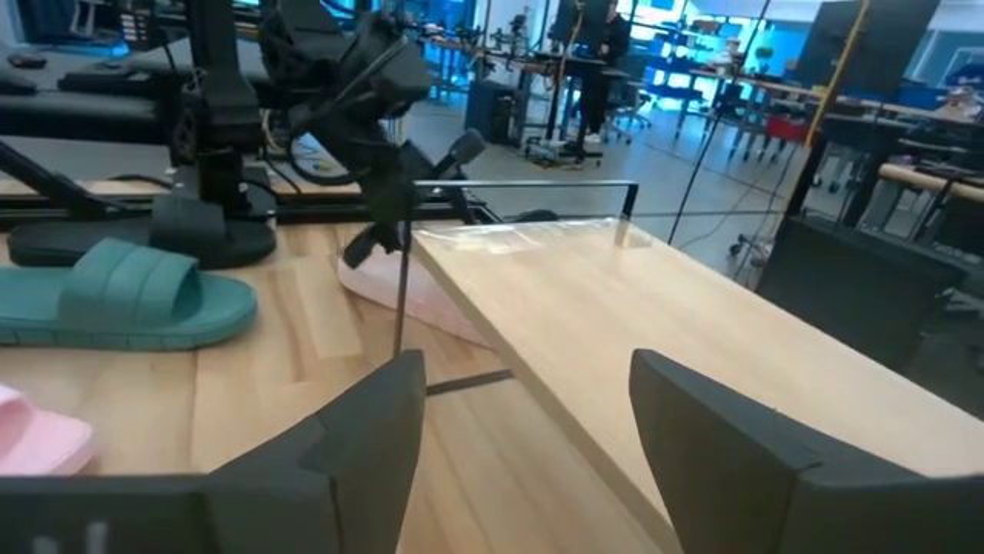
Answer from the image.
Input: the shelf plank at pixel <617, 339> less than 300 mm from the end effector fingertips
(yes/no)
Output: Yes
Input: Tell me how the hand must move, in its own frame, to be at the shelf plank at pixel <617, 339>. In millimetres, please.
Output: Right by 57 mm, down by 66 mm and forward by 139 mm
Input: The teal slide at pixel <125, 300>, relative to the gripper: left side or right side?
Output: Left
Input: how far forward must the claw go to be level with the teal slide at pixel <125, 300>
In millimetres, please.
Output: Roughly 263 mm
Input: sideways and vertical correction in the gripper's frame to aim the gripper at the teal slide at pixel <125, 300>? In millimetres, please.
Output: Left by 298 mm and down by 97 mm
